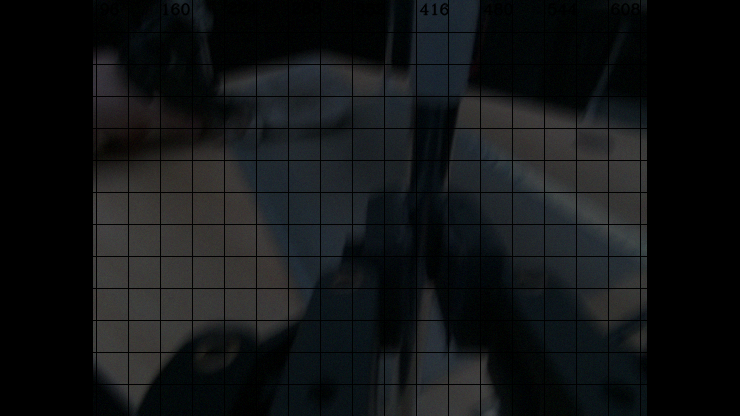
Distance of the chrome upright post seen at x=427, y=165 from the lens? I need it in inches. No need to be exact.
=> approx. 3 inches
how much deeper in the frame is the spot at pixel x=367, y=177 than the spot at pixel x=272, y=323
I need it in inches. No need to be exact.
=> approx. 6 inches
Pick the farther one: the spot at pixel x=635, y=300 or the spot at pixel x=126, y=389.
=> the spot at pixel x=635, y=300
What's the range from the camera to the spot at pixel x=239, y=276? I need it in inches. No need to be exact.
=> approx. 10 inches
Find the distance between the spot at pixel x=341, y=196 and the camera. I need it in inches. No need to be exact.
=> approx. 14 inches
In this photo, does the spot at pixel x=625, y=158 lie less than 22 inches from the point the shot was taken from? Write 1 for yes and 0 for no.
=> 1
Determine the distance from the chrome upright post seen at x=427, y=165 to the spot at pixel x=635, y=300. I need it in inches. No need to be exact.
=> approx. 10 inches
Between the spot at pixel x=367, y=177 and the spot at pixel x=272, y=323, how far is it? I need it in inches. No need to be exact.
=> approx. 7 inches
